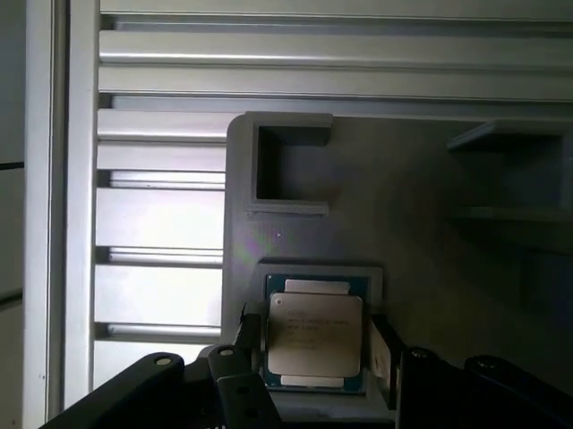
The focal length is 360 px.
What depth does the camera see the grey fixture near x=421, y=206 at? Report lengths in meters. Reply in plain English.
From where the picture was taken, the grey fixture near x=421, y=206 is about 0.170 metres away.
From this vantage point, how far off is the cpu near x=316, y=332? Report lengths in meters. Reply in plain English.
Looking through the camera, the cpu near x=316, y=332 is about 0.157 metres away.
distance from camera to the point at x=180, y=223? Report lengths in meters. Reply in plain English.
The point at x=180, y=223 is at a depth of 0.180 metres.
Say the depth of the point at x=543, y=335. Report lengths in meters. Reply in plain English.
The estimated depth of the point at x=543, y=335 from the camera is 0.171 metres.
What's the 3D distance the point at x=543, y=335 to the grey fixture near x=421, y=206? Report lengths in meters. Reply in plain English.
A straight line from the point at x=543, y=335 to the grey fixture near x=421, y=206 would be 0.088 metres long.
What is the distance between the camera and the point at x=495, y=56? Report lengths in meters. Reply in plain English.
By my estimate, the point at x=495, y=56 is 0.175 metres from the camera.
